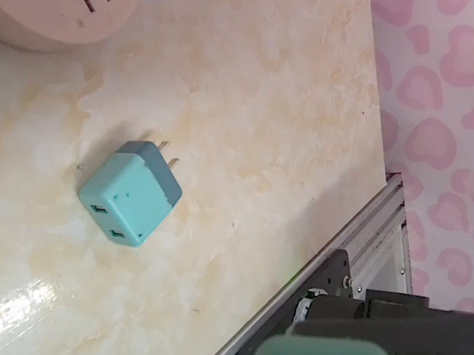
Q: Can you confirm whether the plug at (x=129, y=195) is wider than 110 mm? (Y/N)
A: N
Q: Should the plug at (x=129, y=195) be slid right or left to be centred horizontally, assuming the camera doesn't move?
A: right
